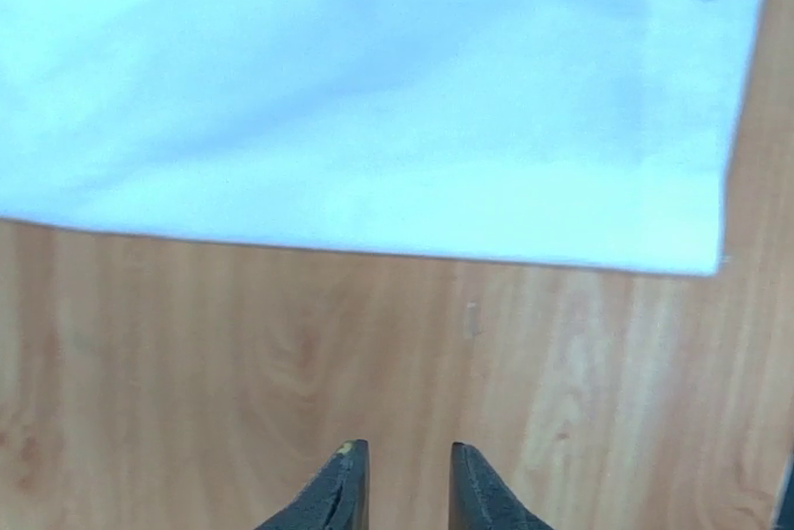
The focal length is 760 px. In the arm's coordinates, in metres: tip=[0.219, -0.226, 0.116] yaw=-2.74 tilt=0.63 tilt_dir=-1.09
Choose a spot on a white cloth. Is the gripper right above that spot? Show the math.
White cloth: pixel (451, 100)
Where the gripper would land: (429, 348)
Offset right in the picture ≈ 0.005 m
Offset up in the picture ≈ 0.079 m
Picture right, in the arm's axes = (cos(yaw), sin(yaw)) = (cos(-2.74), sin(-2.74)) = (-0.920, -0.391)
Picture up, in the arm's axes = (-sin(yaw), cos(yaw)) = (0.391, -0.920)
Move = offset right · picture right + offset up · picture up = 0.005 · (-0.920, -0.391) + 0.079 · (0.391, -0.920) = (0.026, -0.075) m
New position = tip + move = (0.219, -0.226) + (0.026, -0.075) = (0.245, -0.301) m
Length of the move = √(0.026² + (-0.075)²) = 0.079 m
Lined up (within 0.02 m)? 0.079 ≥ 0.02, so no
